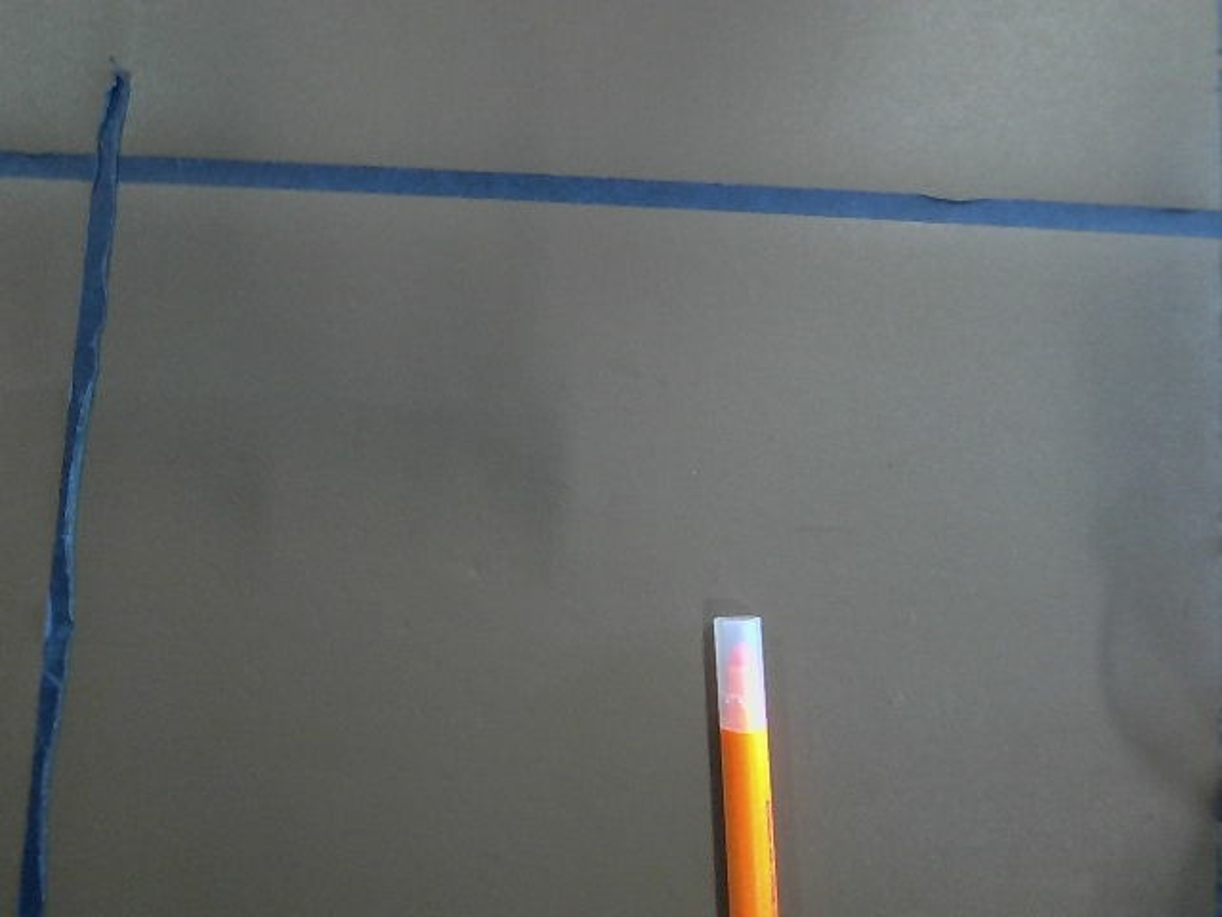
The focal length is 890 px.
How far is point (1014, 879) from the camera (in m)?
0.294
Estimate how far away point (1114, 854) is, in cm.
29.4
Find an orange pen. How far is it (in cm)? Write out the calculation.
Pixel: (736, 635)
Edge pixels: (723, 768), (769, 765)
Apparent size = √((769 − 723)² + (768 − 765)²) = 46 px
Actual size ≈ 1.5 cm
Depth = focal length × actual size / apparent size = 890 × 1.5 / 46 = 29.0 cm
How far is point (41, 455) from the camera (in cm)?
30.8
